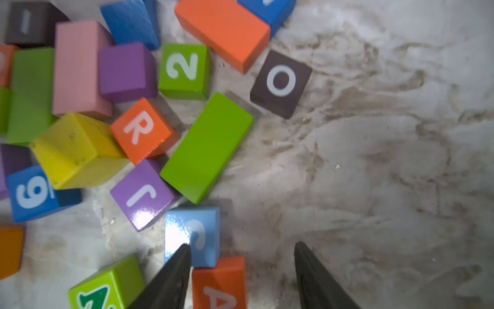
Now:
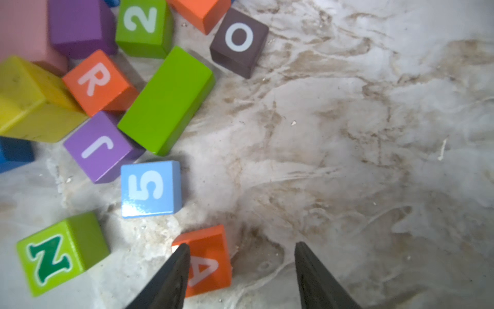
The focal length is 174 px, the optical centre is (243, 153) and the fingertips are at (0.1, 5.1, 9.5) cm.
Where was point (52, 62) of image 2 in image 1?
[100, 110]
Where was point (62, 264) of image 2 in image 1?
out of view
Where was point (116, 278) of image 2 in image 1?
out of view
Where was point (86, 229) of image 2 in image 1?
[129, 277]
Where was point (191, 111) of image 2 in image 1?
[230, 156]
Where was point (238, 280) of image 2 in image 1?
out of view
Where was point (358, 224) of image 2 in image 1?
[413, 283]
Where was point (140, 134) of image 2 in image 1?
[182, 183]
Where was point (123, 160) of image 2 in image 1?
[165, 208]
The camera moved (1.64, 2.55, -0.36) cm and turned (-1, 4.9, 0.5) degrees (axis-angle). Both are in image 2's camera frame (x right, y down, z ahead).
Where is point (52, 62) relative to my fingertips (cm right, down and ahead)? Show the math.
Match in image 1: (100, 110)
Lens distortion: small, but non-square pixels can throw off triangulation
Depth ≈ 10.8 cm
Right of the camera ≈ -11.9 cm
Down from the camera ≈ -5.3 cm
From the fingertips = (right, down, depth) − fingertips = (-11.9, -5.3, 10.8) − (0.1, 5.1, 9.5) = (-12.0, -10.4, 1.3) cm
Would closing now pinch that exact spot? no
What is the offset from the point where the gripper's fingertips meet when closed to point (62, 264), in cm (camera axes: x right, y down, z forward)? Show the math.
Match in image 1: out of view, so can't triangulate
Depth ≈ 9.1 cm
Right of the camera ≈ -9.4 cm
Down from the camera ≈ 5.4 cm
From the fingertips = (right, down, depth) − fingertips = (-9.4, 5.4, 9.1) − (0.1, 5.1, 9.5) = (-9.5, 0.3, -0.4) cm
Would closing now pinch that exact spot? no
